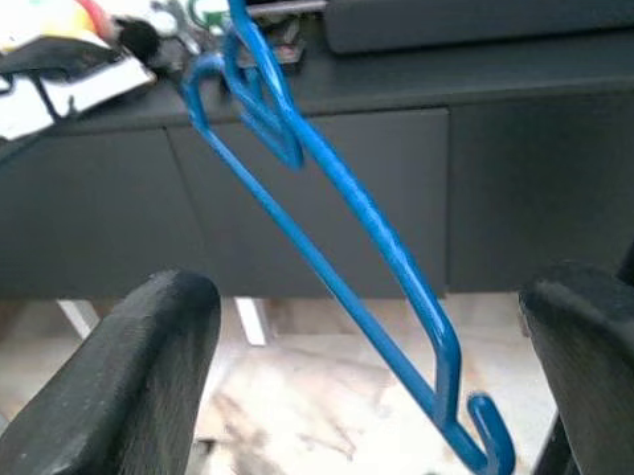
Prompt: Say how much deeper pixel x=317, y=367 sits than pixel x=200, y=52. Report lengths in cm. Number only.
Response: 18.8

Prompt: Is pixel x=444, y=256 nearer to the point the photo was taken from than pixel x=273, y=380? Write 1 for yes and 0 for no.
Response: 1

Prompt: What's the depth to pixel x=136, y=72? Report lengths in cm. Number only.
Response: 78.7

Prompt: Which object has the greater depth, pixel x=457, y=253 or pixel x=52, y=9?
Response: pixel x=52, y=9

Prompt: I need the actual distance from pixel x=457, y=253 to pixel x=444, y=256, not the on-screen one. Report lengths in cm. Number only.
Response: 1.9

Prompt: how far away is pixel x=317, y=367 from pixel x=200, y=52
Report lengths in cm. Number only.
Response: 59.5

